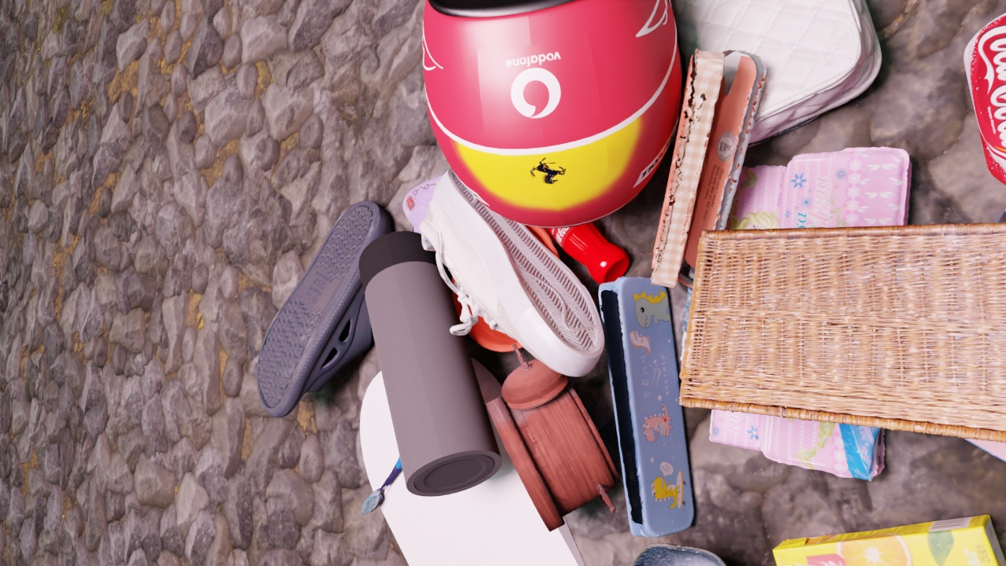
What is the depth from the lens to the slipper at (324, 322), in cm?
84.7
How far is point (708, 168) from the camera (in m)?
0.516
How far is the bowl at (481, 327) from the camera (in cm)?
69.3
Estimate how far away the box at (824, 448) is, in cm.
54.3
